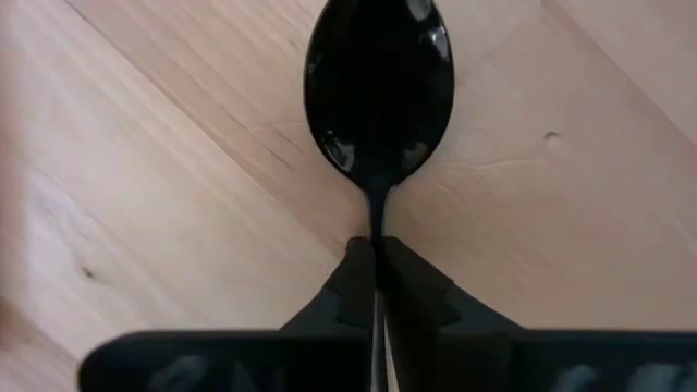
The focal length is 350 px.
Of the surface at (x=452, y=310) and the surface at (x=454, y=273), the one in front from the camera's view is the surface at (x=452, y=310).
The distance from the camera to the black spoon at (x=379, y=81) is 0.089 meters.
From the lens, the surface at (x=560, y=176) is about 0.096 meters away.
In camera coordinates, the surface at (x=525, y=229) has a depth of 0.099 meters.
A straight line from the surface at (x=560, y=176) to the black spoon at (x=379, y=81) would be 0.056 meters long.
The distance between the camera and the surface at (x=578, y=280) comes out to 0.101 meters.
